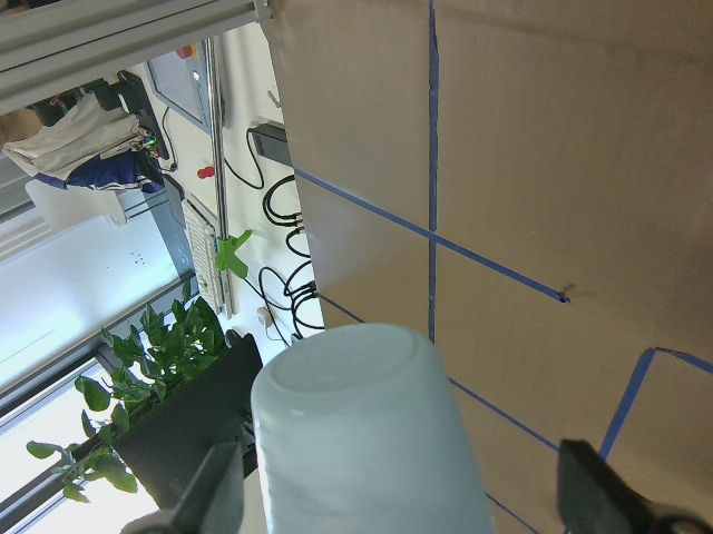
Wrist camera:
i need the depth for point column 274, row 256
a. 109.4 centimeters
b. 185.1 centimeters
a.
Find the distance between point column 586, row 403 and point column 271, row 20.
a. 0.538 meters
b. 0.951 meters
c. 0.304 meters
a.
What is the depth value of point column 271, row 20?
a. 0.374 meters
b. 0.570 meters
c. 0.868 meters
b.
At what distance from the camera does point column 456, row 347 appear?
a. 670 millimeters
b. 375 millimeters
a.
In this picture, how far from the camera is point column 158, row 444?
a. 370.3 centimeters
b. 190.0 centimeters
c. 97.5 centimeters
c.
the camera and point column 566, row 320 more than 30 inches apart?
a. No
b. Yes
a.
